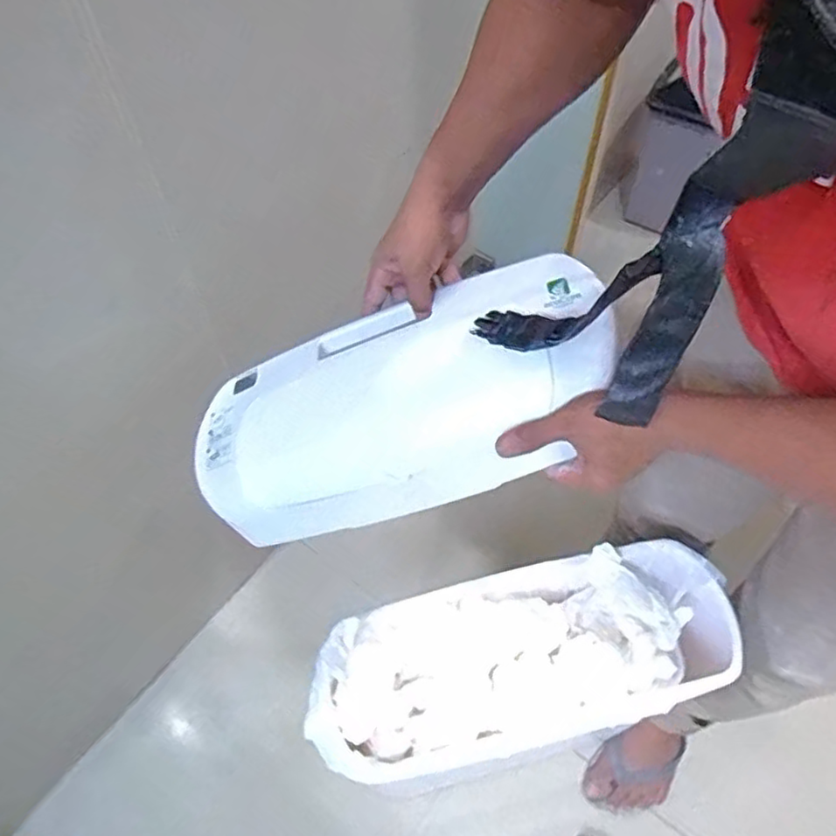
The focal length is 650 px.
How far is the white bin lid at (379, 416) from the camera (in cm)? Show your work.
Edge pixels: (199, 488), (616, 334)
Real size ≈ 41.7 cm
Size in pixels = √((616 − 199)² + (488 − 334)²) = 445 px
Depth = focal length × real size / size in pixels = 650 × 41.7 / 445 = 60.9 cm
